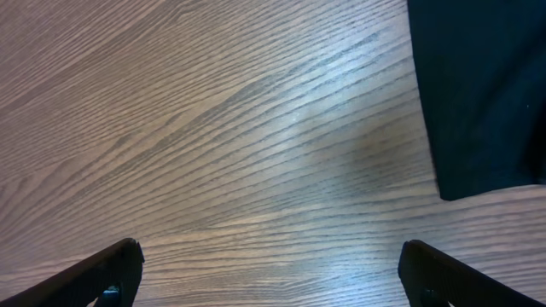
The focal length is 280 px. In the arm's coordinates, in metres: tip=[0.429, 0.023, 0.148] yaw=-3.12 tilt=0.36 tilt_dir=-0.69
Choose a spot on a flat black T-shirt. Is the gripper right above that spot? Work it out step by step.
Flat black T-shirt: pixel (478, 94)
Going straight down, the gripper lands at: (320, 158)
Gap right in the image ≈ 0.110 m
Gap up in the image ≈ 0.055 m
Image right, in the arm's axes = (cos(yaw), sin(yaw)) = (cos(-3.12), sin(-3.12)) = (-1.000, -0.022)
Image up, in the arm's axes = (-sin(yaw), cos(yaw)) = (0.022, -1.000)
Move = gap right × image right + gap up × image up = 0.110 × (-1.000, -0.022) + 0.055 × (0.022, -1.000) = (-0.109, -0.057) m
Target = tip + move = (0.429, 0.023) + (-0.109, -0.057) = (0.320, -0.034) m
Distance to move = √((-0.109)² + (-0.057)²) = 0.123 m
Lined up (within 0.02 m)? 0.123 ≥ 0.02, so no
